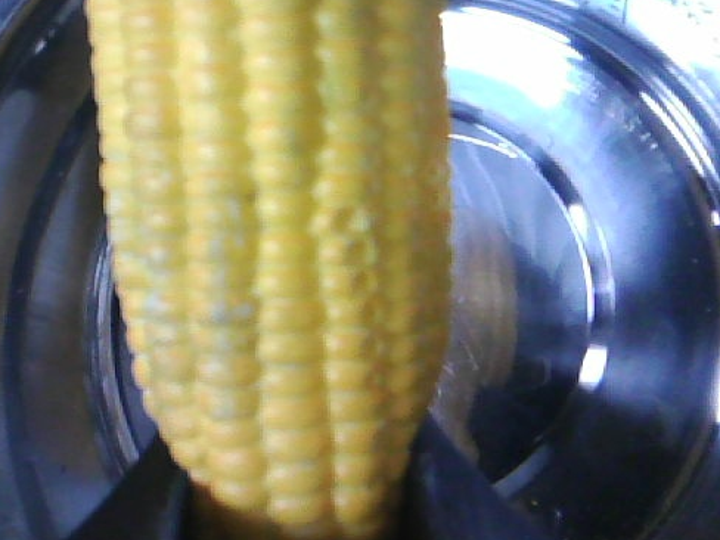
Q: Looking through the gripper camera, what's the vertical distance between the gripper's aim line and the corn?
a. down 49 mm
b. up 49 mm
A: b.
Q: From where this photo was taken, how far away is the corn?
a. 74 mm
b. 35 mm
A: a.
